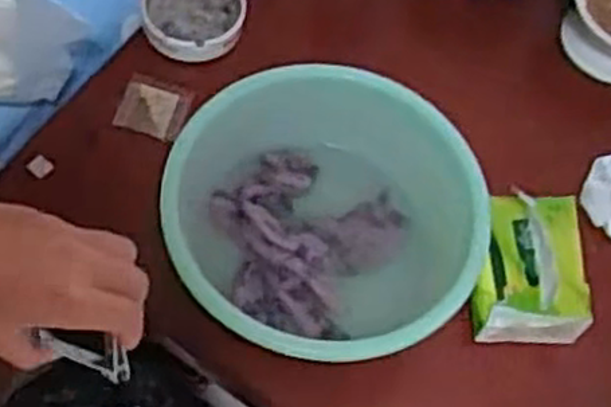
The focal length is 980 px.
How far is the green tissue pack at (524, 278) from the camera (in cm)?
83.0
